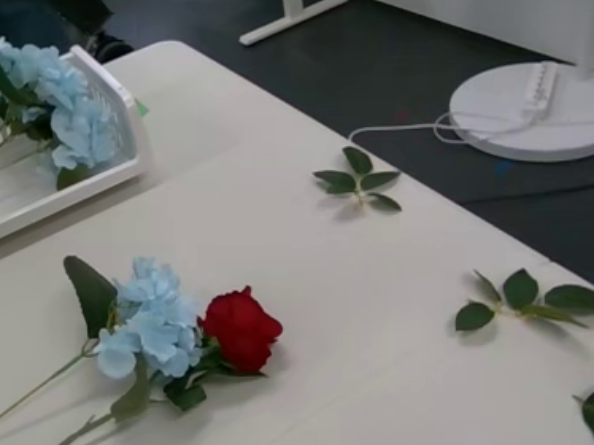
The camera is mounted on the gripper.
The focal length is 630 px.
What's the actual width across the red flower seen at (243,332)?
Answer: It's about 5.4 cm across.
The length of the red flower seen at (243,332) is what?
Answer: It's 7.9 cm long.
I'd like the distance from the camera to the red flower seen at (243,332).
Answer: 58.8 cm.
